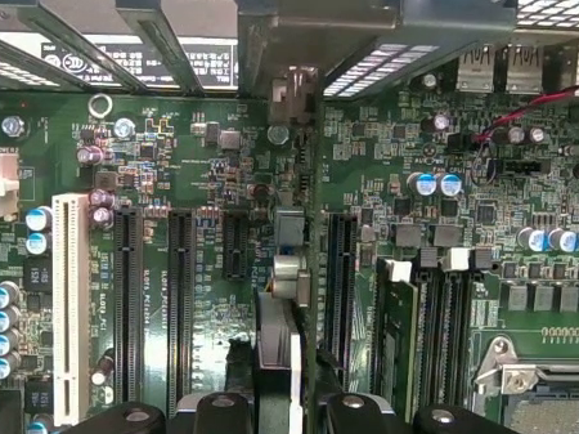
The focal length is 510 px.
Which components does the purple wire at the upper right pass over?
The wire at the upper right is red, not purple, and it passes over small components on the board.

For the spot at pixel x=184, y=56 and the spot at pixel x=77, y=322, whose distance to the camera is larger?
the spot at pixel x=77, y=322

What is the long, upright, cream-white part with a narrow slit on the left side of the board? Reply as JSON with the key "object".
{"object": "expansion slot"}

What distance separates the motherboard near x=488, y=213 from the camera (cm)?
approximately 20.4 centimetres

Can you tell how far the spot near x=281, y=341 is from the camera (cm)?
approximately 14.2 centimetres

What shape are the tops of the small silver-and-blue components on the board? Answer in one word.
Round

